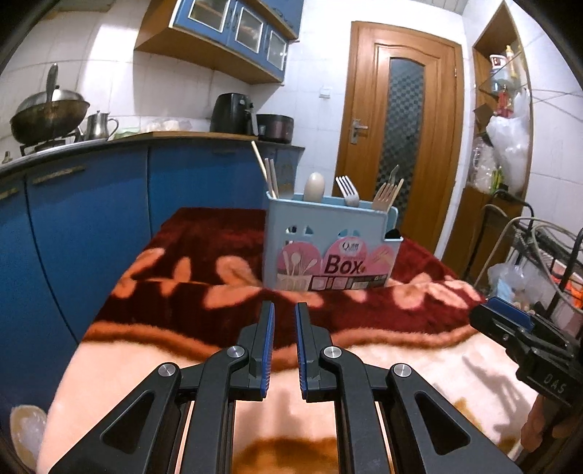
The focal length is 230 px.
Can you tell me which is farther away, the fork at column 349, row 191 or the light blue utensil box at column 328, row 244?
the fork
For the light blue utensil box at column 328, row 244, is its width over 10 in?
no
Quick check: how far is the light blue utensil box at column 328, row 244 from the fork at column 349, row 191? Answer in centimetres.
Looks like 10.2 cm.
